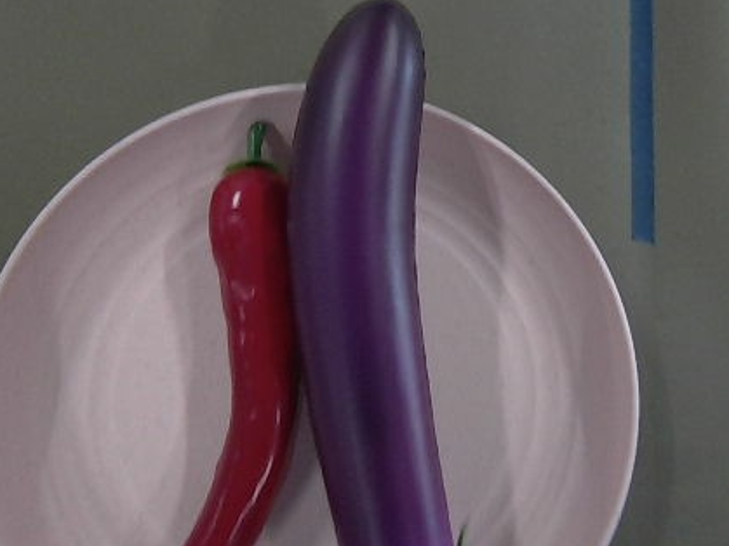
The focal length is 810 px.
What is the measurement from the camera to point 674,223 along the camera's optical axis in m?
0.329

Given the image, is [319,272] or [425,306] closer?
[319,272]

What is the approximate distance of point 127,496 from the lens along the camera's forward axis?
295 millimetres

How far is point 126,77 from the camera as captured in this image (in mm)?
321

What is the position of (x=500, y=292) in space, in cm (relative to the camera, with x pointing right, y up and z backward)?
(5.3, -0.8, -31.2)

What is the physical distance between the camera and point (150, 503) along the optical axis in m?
0.295

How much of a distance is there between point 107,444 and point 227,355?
5.0 centimetres

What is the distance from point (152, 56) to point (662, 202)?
21.5cm

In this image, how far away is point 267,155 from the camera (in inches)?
11.92

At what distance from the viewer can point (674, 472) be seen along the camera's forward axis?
12.42 inches

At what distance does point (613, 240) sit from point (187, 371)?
17.4 cm

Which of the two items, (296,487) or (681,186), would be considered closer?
(296,487)

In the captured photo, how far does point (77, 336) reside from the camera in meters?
0.293

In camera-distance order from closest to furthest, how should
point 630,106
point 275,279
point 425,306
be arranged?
1. point 275,279
2. point 425,306
3. point 630,106

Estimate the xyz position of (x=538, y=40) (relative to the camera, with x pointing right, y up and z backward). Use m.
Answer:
(0.074, 0.099, -0.335)

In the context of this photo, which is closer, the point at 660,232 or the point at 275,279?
the point at 275,279

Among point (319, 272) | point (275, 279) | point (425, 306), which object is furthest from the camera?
point (425, 306)

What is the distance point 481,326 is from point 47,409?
0.155 meters

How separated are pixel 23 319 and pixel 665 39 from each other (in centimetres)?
27.7

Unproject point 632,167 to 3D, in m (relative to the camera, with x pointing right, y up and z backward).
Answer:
(0.113, 0.044, -0.331)

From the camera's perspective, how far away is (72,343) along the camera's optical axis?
29.3cm

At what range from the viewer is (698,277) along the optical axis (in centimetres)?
32.7

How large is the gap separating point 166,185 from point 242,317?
0.186 feet
